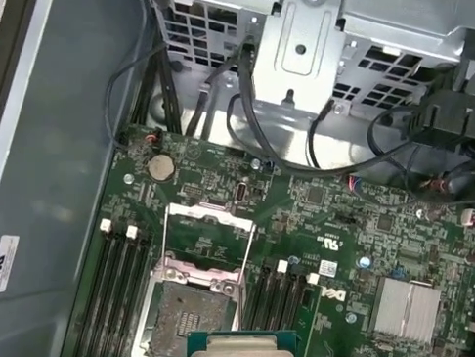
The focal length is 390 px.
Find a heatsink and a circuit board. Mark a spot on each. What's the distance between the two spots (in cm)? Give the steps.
Heatsink: pixel (406, 308), depth ≈ 28.9 cm
Circuit board: pixel (327, 249), depth ≈ 30.3 cm
Gap in the image plane ≈ 7.0 cm
Depth gap = 30.3 - 28.9 = 1.4 cm
Distance = √(gap in the image plane² + depth gap²) = √(7.0² + 1.4²) = 7.1 cm
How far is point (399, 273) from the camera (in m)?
0.299
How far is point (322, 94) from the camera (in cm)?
22.7
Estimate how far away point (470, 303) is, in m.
0.299
